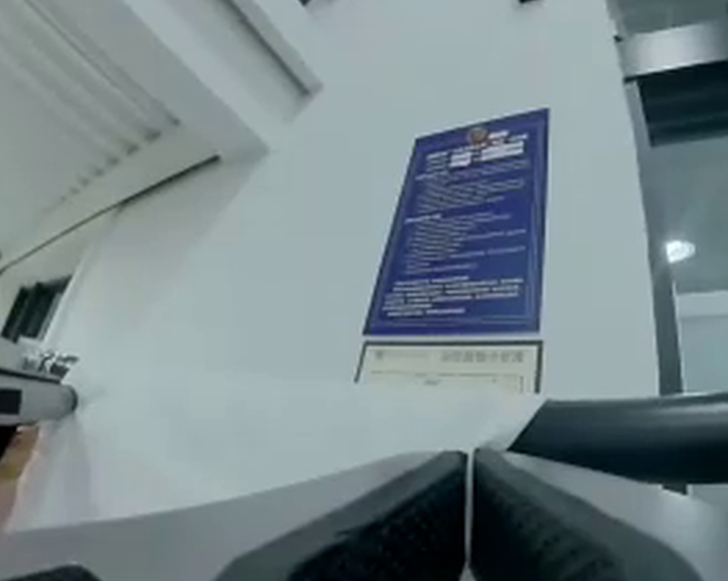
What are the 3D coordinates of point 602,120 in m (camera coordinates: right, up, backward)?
(0.404, 0.297, -0.608)

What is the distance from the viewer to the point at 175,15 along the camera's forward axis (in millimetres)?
1046

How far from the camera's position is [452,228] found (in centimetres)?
69.2

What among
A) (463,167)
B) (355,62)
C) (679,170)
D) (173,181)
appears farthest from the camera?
(173,181)

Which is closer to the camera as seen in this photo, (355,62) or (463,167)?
(463,167)

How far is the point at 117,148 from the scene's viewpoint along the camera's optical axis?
2045 millimetres

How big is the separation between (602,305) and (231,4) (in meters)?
1.36

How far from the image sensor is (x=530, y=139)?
68.1 cm

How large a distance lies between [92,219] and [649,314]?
282.1 cm

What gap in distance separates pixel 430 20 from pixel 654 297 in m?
1.15

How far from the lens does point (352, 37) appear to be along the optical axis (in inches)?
57.57

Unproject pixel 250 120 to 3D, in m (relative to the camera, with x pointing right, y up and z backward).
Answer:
(-0.370, 0.519, -1.265)

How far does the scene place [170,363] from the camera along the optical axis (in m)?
1.07

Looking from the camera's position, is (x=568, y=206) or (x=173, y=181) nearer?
(x=568, y=206)

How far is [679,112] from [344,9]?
5.033ft

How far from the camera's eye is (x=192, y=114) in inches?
50.04

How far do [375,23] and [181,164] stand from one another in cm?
94.7

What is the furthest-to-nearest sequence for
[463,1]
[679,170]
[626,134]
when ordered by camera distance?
[463,1] → [679,170] → [626,134]

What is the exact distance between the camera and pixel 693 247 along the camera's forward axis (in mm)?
787

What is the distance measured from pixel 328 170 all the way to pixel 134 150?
60.27 inches

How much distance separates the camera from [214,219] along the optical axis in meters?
1.32

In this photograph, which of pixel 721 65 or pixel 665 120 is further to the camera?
pixel 665 120

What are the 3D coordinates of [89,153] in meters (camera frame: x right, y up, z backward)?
(-1.542, 0.705, -2.156)
